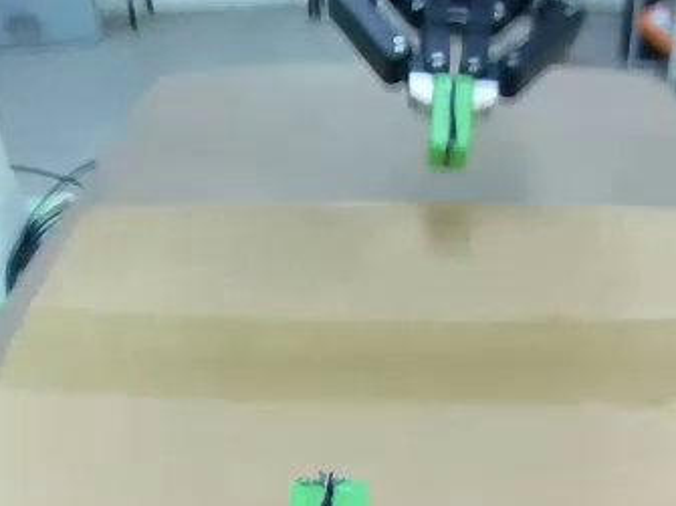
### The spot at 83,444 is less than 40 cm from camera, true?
yes

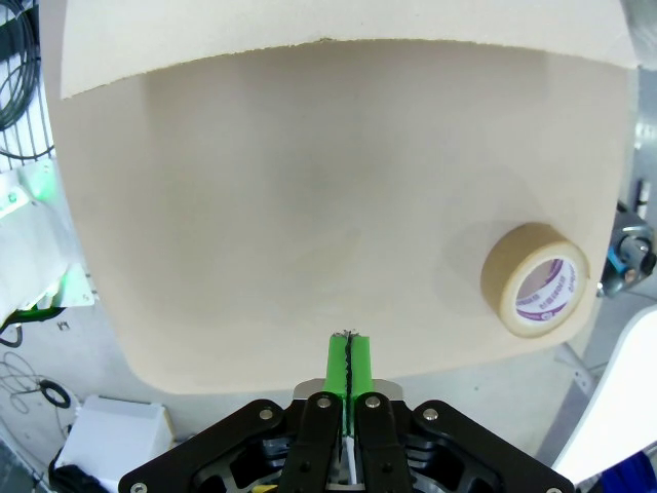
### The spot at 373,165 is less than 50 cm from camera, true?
yes

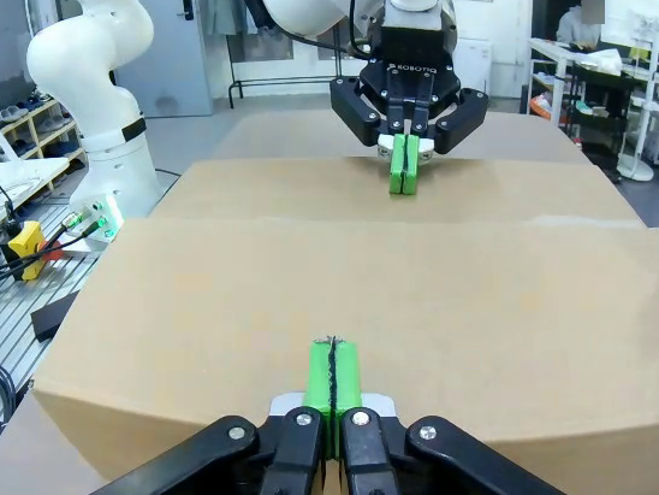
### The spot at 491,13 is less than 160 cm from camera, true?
no

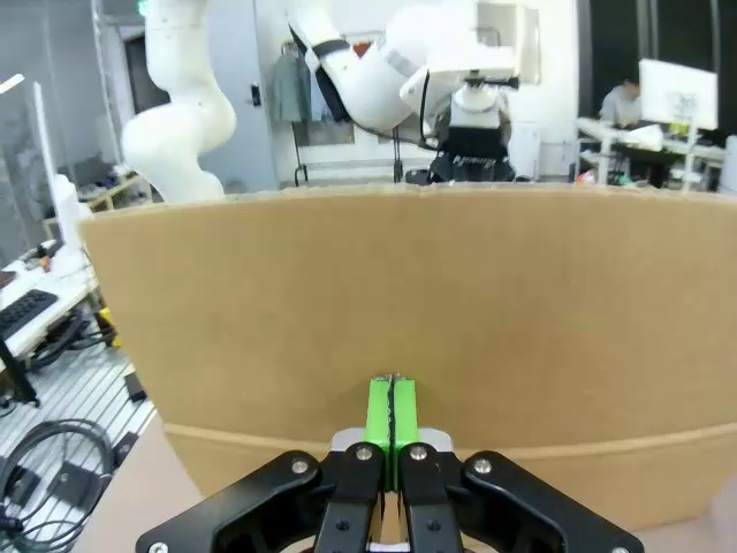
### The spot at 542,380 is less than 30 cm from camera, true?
yes

